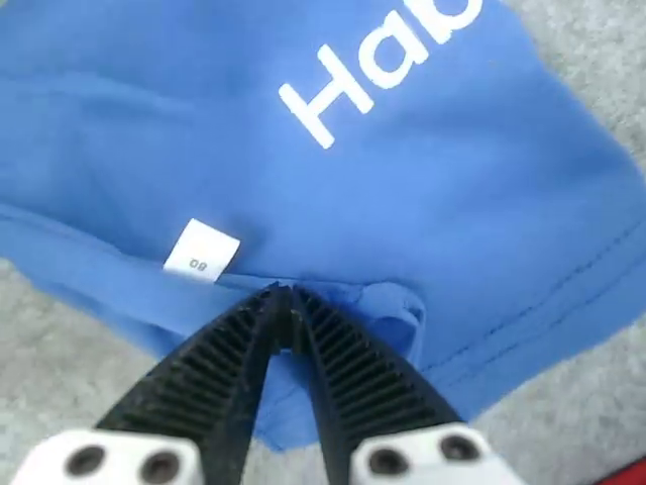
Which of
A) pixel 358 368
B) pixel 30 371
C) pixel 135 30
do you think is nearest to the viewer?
pixel 358 368

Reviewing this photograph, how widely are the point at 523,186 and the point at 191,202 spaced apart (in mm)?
103

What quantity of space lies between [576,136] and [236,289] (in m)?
0.11

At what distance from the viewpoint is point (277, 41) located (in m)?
0.13

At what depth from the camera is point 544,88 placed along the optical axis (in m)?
0.13

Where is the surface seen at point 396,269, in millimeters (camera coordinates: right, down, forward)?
(26, 11, 151)

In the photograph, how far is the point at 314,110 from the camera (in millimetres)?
135

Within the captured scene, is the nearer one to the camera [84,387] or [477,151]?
[477,151]

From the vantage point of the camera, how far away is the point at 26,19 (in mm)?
127

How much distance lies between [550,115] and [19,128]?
0.16 m

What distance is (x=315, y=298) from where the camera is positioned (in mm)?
126

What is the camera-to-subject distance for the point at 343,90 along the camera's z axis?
133 millimetres

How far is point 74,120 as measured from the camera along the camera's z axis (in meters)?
0.14

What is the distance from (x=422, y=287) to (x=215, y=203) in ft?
0.24

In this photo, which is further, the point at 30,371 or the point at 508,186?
the point at 30,371

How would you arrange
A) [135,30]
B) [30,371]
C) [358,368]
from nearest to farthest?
1. [358,368]
2. [135,30]
3. [30,371]

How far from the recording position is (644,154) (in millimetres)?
145

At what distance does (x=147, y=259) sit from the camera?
154 millimetres

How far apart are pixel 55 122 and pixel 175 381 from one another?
0.304 ft

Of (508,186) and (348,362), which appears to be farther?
(508,186)

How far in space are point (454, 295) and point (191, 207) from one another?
91 mm

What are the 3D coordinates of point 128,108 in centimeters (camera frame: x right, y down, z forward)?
(-5.6, -3.8, 13.6)

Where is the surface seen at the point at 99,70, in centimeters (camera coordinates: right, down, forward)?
(-6.2, -4.8, 13.2)
